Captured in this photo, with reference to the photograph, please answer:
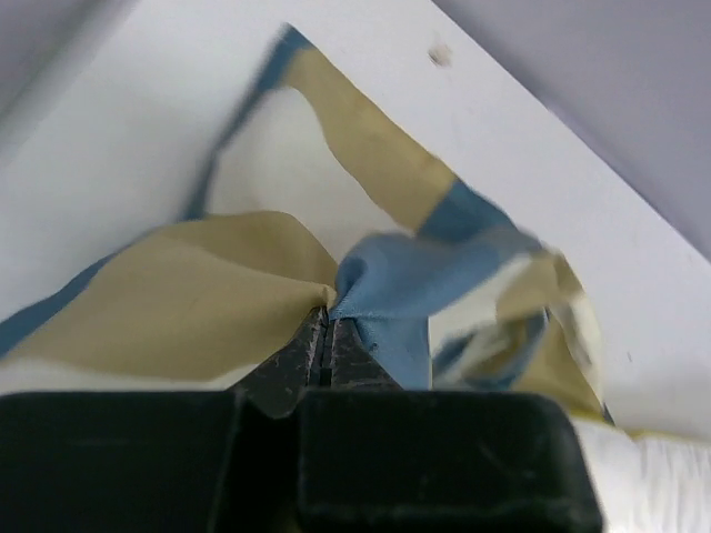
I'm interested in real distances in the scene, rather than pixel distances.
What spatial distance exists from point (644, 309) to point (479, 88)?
39.0cm

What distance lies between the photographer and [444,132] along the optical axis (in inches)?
19.50

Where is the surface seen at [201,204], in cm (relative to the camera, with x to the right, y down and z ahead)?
(-12.9, -5.8, 38.5)

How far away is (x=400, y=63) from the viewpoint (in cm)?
47.8

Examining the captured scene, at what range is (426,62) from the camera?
1.616ft

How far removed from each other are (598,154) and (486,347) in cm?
39.0

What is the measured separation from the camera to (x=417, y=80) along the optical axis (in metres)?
0.49

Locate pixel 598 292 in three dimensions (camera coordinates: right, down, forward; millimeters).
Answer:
(334, 29, 575)

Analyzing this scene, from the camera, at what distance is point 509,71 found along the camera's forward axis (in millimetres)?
536

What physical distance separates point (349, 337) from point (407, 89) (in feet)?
1.41

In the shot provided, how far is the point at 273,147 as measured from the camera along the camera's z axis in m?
0.41

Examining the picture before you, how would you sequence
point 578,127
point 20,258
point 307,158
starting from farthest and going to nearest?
point 578,127 > point 307,158 > point 20,258

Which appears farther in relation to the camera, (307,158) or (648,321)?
(648,321)

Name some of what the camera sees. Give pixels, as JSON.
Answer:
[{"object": "pillowcase", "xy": [222, 300]}]

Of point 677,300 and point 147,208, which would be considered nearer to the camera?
point 147,208

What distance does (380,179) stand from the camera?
451mm

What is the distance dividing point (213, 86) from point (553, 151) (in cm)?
42.3

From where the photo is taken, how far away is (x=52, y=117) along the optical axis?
0.35 meters
